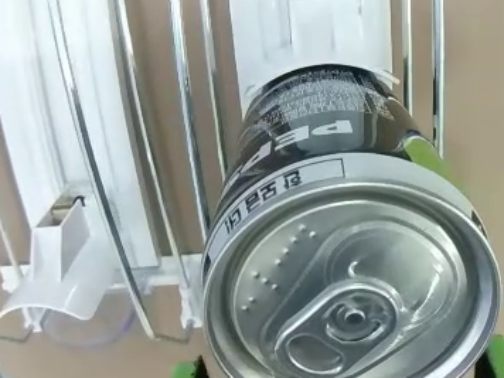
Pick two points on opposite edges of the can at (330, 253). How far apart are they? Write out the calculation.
Actual size ≈ 5.2 cm
Edges: (206, 332), (448, 178)
Size in the image = √((448 - 206)² + (332 - 178)²) = 287 px
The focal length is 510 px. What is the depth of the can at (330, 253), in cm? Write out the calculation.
Depth = focal length × actual size / size in the image = 510 × 5.2 / 287 = 9.2 cm
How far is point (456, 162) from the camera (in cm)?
23.9
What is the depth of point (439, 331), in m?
0.094
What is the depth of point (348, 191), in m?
0.081
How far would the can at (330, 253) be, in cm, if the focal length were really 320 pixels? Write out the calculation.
Depth = focal length × actual size / size in the image = 320 × 5.2 / 287 = 5.8 cm
